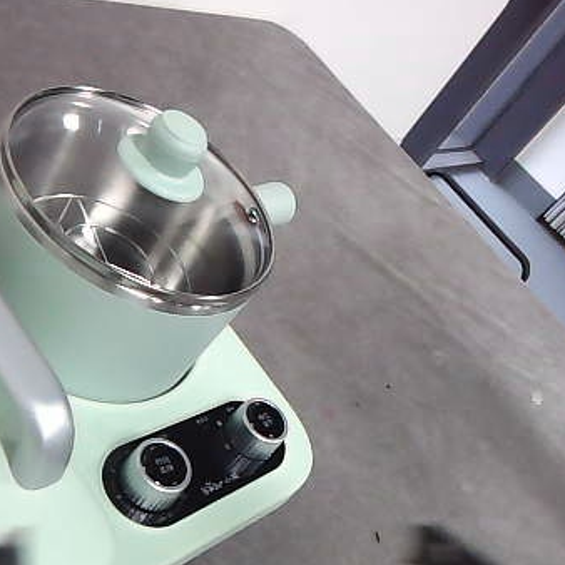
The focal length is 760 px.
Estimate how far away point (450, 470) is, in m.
0.633
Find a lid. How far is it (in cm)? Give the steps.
Pixel: (121, 184)
Edges: (17, 108), (258, 285)
Size in the image = sqrt((258 - 17)**2 + (285 - 108)**2) = 299 px
Real size ~ 15.5 cm
Depth = focal length * real size / size in the image = 760 * 15.5 / 299 = 39.4 cm
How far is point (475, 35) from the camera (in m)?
1.409
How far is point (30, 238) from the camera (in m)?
0.355
